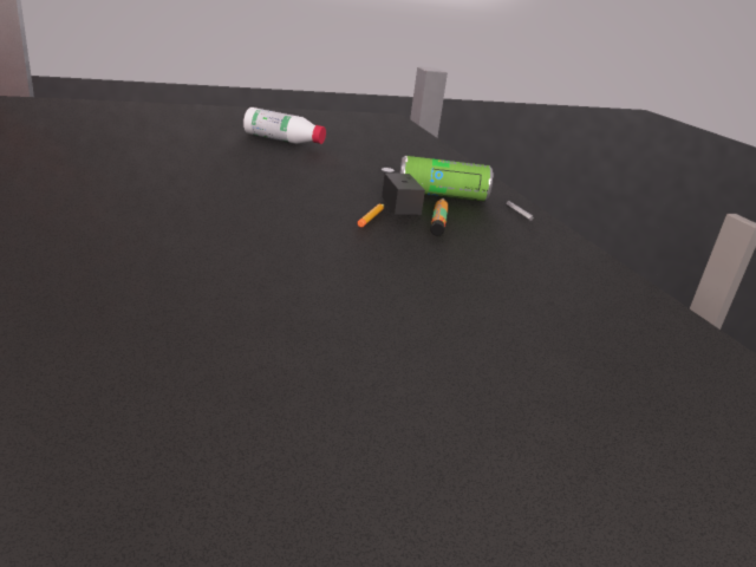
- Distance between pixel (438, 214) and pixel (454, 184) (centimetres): 11cm
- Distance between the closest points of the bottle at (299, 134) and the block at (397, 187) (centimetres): 24cm
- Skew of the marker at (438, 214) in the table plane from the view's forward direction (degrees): 5 deg
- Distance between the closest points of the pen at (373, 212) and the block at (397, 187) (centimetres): 1cm
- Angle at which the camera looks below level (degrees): 27 deg
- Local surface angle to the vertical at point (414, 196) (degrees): 0 deg
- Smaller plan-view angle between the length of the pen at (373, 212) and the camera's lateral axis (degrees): 70 deg
